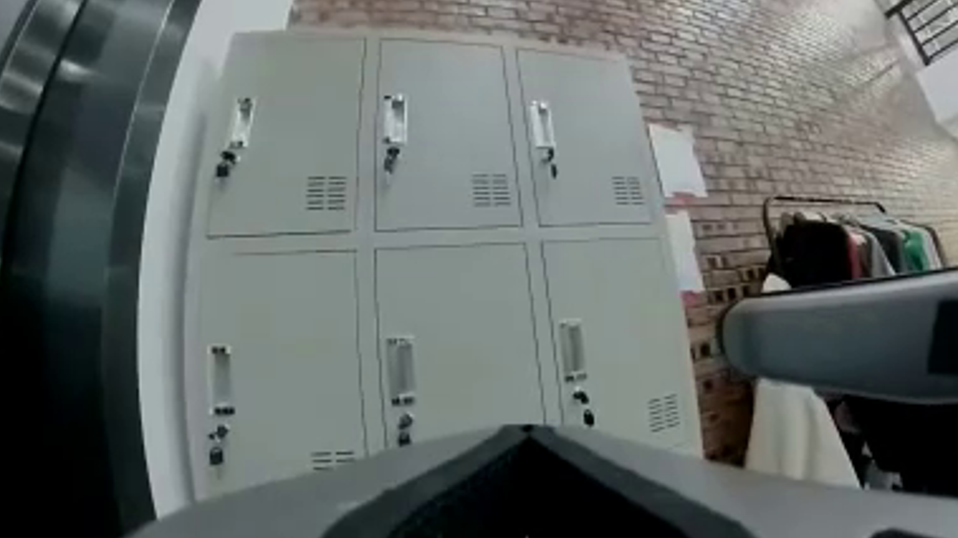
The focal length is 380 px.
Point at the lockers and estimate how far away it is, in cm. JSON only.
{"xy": [395, 271], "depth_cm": 60.2}
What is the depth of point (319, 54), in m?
0.649
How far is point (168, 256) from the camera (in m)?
0.475
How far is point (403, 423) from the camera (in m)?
0.548
